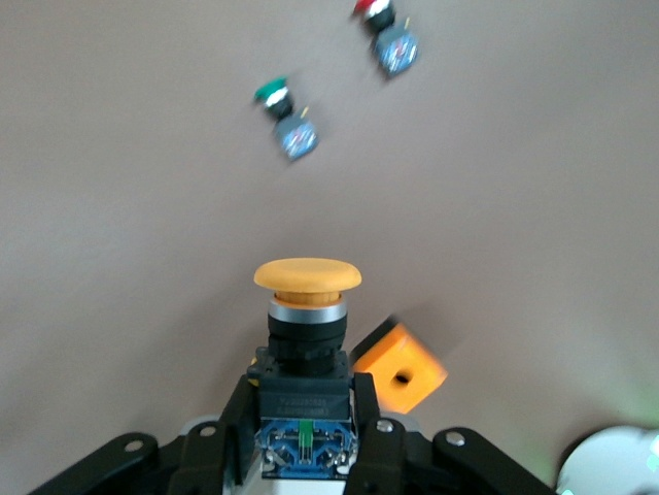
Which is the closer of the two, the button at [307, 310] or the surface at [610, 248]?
The button at [307, 310] is closest.
